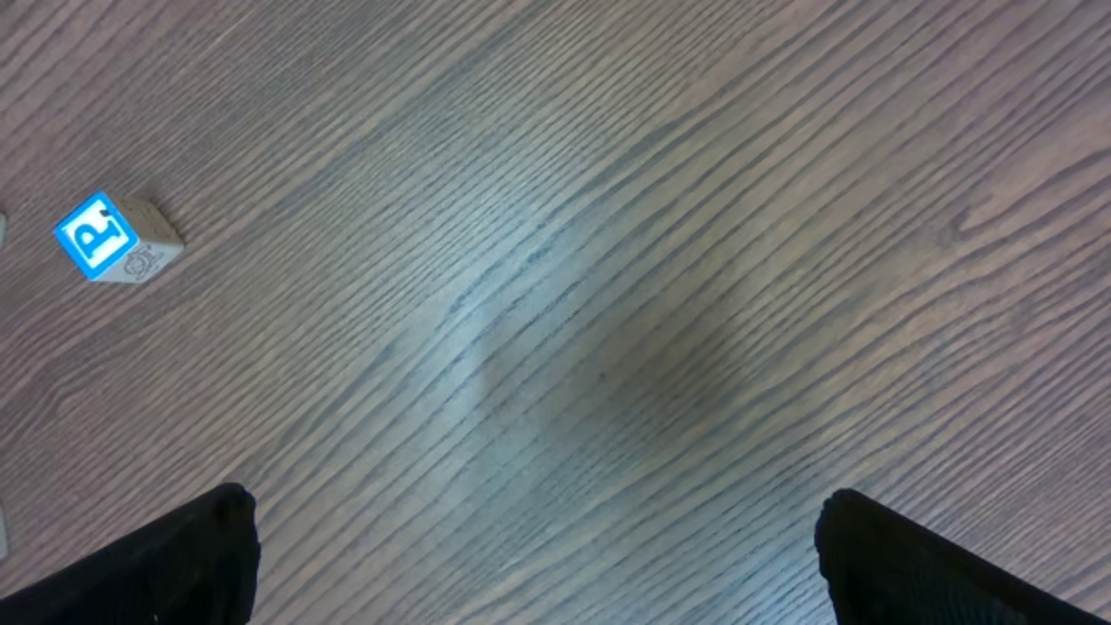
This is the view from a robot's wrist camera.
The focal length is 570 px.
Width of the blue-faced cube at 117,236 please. 4.0 centimetres.
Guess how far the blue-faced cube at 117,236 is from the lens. 24.9 centimetres.
